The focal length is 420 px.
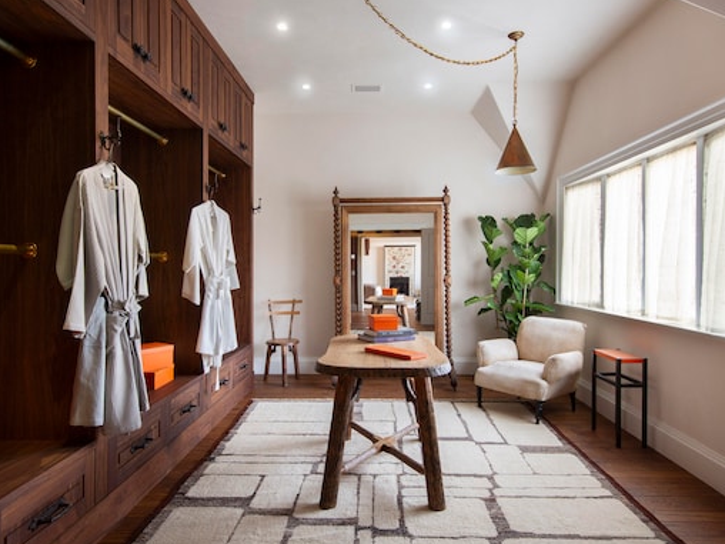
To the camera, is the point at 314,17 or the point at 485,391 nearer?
the point at 314,17

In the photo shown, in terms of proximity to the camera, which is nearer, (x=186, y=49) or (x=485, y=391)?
(x=186, y=49)

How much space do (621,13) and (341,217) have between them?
9.33 ft

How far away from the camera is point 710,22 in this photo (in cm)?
240

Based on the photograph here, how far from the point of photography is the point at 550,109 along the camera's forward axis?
419cm

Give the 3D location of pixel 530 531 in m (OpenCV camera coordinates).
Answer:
(0.75, 1.17, 1.90)

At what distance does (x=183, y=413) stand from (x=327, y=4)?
2821 millimetres

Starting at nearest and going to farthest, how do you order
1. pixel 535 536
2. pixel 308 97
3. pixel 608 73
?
pixel 535 536
pixel 608 73
pixel 308 97

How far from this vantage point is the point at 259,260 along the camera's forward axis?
16.0ft

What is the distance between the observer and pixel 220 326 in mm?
3049

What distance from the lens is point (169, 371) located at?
2.76m

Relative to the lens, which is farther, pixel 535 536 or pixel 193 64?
pixel 193 64

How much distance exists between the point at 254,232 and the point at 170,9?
2.59 metres

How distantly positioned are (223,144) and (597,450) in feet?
11.6

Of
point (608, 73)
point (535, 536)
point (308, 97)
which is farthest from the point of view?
point (308, 97)

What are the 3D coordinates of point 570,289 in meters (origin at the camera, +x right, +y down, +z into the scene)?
(2.10, 0.17, 4.29)

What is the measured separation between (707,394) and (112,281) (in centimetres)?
320

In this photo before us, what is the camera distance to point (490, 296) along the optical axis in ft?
15.0

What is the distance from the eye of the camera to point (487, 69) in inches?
149

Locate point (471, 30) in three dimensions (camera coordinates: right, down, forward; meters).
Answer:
(0.80, -1.77, 3.12)

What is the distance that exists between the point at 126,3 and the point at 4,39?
0.56 metres

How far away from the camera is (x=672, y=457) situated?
2.66 meters

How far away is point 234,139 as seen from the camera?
374cm
